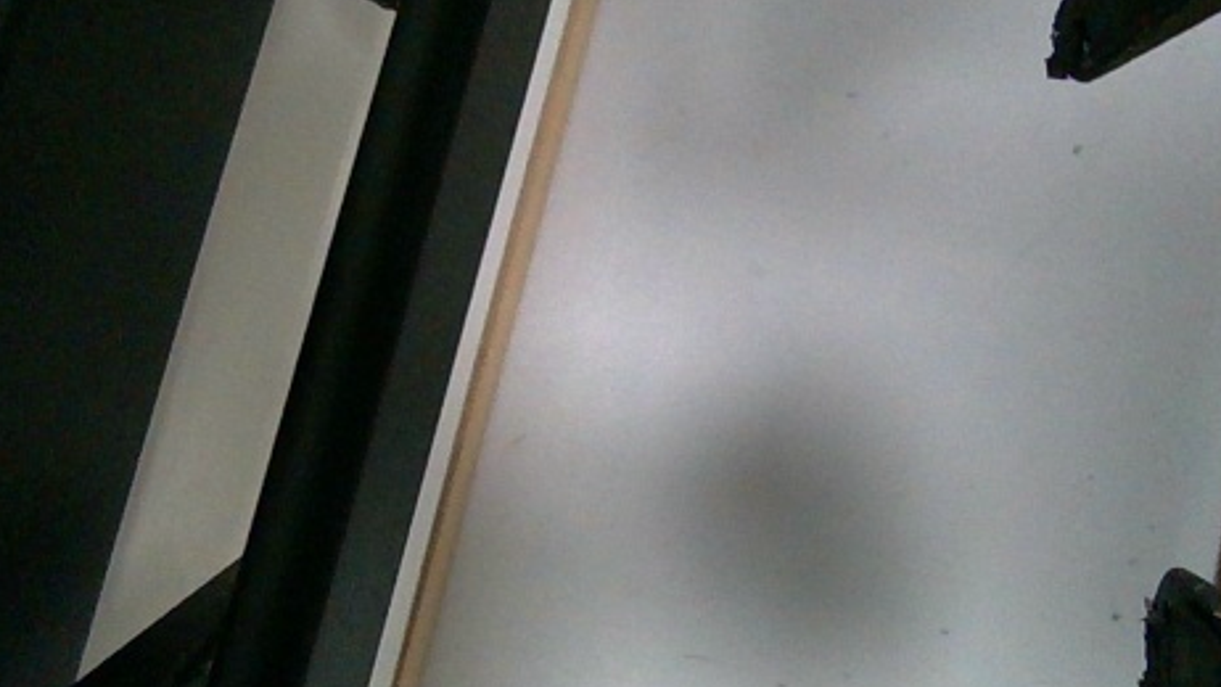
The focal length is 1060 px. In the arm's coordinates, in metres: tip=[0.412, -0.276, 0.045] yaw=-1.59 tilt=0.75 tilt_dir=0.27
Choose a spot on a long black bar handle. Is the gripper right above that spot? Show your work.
Long black bar handle: pixel (389, 376)
Going straight down, the gripper lands at: (796, 549)
Offset right in the picture ~ -0.016 m
Offset up in the picture ~ 0.013 m
Picture right, in the arm's axes = (cos(yaw), sin(yaw)) = (cos(-1.59), sin(-1.59)) = (-0.019, -1.000)
Picture up, in the arm's axes = (-sin(yaw), cos(yaw)) = (1.000, -0.019)
Move = offset right * picture right + offset up * picture up = -0.016 * (-0.019, -1.000) + 0.013 * (1.000, -0.019) = (0.013, 0.016) m
Goal = tip + move = (0.412, -0.276) + (0.013, 0.016) = (0.425, -0.260) m
Length of the move = sqrt(0.013**2 + 0.016**2) = 0.021 m
Lined up (within 0.02 m)? 0.021 >= 0.02, so no
